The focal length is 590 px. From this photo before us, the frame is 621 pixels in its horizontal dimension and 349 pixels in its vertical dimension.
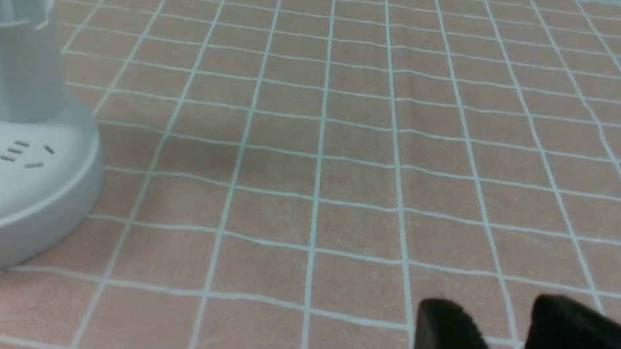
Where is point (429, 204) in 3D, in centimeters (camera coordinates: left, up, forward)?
(-6.9, -1.7, 34.5)

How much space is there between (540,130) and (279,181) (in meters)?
0.194

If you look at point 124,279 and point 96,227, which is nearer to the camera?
point 124,279

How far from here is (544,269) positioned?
0.317 metres

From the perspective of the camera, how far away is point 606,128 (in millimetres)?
430

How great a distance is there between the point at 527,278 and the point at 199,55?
0.274 meters

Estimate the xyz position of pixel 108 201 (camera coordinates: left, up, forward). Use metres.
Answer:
(0.108, -0.015, 0.312)

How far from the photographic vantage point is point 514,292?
0.301 metres

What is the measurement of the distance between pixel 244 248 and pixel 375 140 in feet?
0.422

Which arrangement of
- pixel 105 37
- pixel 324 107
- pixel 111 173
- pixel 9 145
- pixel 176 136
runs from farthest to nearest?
pixel 105 37
pixel 324 107
pixel 176 136
pixel 111 173
pixel 9 145

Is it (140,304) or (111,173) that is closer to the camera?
(140,304)

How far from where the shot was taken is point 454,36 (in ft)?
1.688

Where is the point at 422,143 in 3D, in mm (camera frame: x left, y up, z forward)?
(-73, 20, 389)

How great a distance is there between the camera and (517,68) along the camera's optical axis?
19.03 inches

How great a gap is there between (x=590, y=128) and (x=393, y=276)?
217mm

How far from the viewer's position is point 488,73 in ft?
1.548

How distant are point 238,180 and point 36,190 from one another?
0.110 meters

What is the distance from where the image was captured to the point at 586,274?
0.317 meters

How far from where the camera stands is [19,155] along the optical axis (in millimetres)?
284

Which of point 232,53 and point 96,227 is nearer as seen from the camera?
point 96,227

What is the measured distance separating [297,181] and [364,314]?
97 millimetres

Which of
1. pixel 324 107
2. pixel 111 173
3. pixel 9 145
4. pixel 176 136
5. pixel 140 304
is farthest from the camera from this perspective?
pixel 324 107

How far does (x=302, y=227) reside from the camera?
31.7 centimetres
